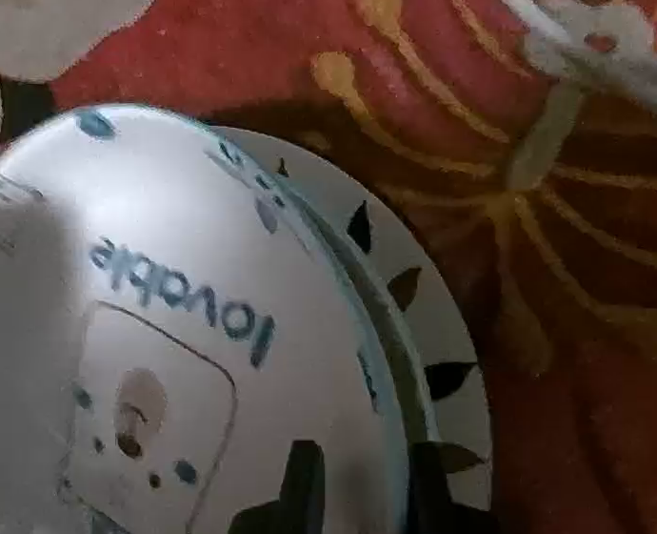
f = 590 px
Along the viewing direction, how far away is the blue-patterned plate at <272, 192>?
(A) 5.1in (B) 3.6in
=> A
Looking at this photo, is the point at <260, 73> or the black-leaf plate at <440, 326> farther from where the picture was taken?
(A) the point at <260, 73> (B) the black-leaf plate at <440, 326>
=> A
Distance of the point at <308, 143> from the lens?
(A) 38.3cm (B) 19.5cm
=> B
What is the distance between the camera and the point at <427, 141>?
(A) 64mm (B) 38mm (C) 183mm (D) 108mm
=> C
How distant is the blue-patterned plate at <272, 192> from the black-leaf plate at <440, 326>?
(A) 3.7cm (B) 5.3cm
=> B
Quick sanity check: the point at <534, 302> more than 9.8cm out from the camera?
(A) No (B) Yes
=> B
